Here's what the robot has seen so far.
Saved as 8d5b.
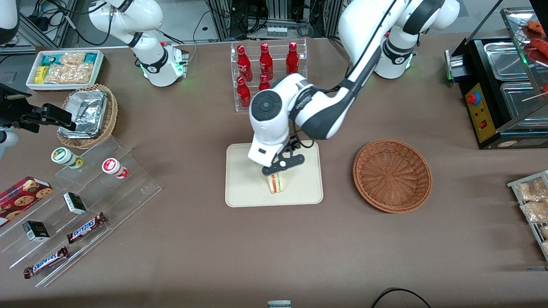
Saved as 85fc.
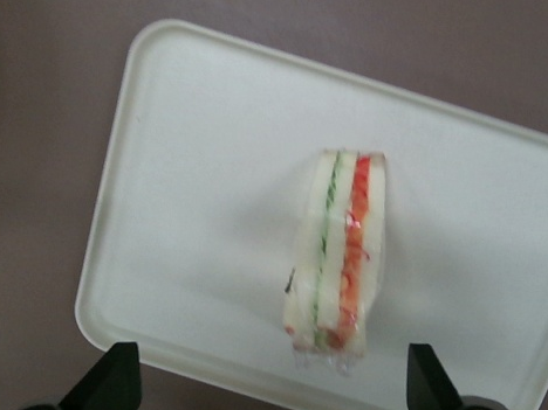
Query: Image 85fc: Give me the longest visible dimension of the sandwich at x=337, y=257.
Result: 0.148m
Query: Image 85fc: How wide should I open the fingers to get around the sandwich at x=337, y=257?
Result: 0.062m
